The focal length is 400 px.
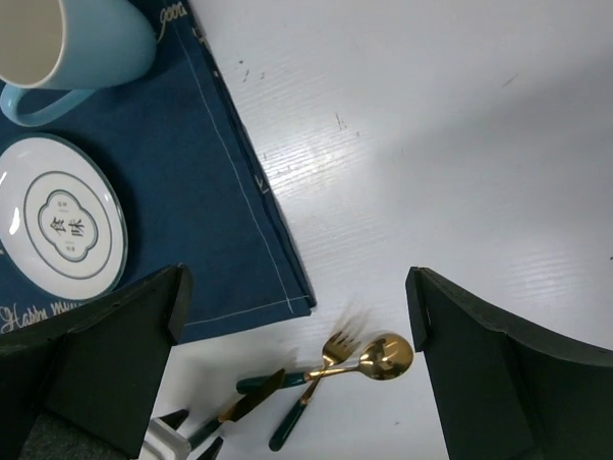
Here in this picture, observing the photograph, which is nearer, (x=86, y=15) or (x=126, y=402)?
(x=126, y=402)

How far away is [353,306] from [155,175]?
21.9cm

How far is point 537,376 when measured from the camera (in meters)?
0.067

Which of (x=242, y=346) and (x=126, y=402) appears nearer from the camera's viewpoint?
(x=126, y=402)

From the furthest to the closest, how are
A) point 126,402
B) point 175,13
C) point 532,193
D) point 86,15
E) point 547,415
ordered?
point 175,13 > point 532,193 > point 86,15 > point 126,402 > point 547,415

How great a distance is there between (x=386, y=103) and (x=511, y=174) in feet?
0.342

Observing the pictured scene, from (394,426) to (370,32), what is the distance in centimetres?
34.3

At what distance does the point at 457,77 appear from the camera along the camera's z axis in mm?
276

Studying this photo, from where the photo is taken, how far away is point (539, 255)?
0.961 ft

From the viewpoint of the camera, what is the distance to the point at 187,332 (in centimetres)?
41.5

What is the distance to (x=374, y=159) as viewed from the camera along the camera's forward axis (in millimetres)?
310

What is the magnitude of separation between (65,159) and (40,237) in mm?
105

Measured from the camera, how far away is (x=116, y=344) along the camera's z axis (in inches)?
4.01

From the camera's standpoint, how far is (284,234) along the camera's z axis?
1.149 feet

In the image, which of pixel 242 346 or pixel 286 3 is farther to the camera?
pixel 242 346

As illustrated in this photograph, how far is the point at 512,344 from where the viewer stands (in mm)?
78

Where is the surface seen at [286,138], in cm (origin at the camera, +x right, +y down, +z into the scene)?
(-1.6, -7.5, 32.6)

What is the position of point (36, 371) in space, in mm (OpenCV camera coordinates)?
(-49, 26, 73)

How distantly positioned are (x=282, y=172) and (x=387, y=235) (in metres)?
0.101

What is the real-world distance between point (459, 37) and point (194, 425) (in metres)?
0.463

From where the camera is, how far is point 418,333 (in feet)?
0.465

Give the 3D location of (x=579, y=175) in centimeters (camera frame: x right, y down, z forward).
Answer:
(18.9, -3.8, 27.0)

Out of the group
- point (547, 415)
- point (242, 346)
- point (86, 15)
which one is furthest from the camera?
point (242, 346)
